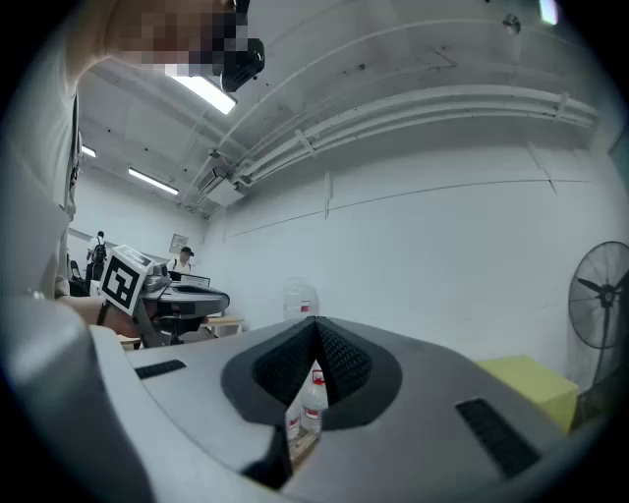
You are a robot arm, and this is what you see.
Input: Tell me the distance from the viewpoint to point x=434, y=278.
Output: 0.95 m
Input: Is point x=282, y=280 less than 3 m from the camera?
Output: Yes
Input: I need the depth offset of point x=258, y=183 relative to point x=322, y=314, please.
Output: 1.60 m
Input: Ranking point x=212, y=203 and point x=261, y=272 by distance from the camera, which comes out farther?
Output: Point x=212, y=203
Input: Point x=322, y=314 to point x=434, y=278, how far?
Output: 1.04 m
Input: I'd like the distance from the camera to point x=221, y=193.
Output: 2.74 m
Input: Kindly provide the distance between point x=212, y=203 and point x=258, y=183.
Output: 2.02 m
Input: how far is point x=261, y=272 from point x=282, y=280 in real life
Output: 0.45 m
